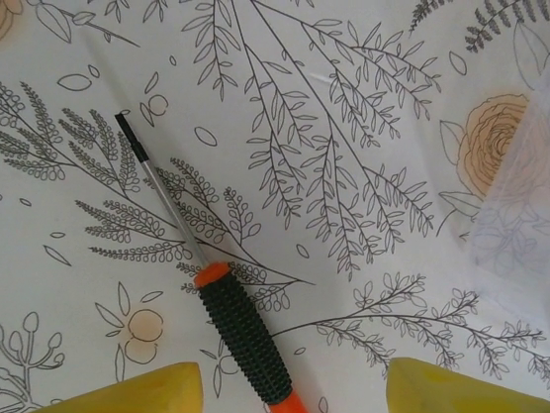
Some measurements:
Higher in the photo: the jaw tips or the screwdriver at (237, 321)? the screwdriver at (237, 321)
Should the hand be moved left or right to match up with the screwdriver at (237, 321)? left
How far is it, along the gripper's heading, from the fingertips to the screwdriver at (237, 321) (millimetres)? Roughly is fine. 21
